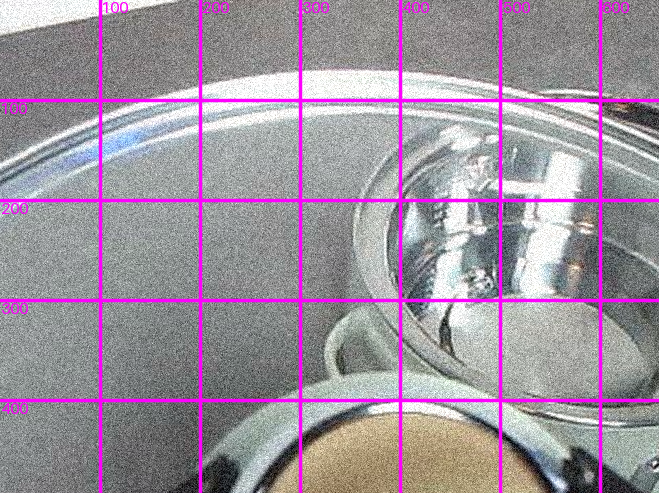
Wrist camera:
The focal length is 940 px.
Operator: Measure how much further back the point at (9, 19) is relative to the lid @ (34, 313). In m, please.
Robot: It's 0.249 m farther away.
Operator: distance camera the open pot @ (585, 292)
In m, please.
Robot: I'd estimate 0.498 m.
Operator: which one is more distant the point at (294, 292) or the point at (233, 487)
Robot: That would be the point at (294, 292).
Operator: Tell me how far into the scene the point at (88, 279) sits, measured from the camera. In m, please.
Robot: It's about 0.580 m away.
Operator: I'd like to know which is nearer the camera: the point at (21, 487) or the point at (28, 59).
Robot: That would be the point at (21, 487).
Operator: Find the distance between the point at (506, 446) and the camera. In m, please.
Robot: Around 0.110 m.
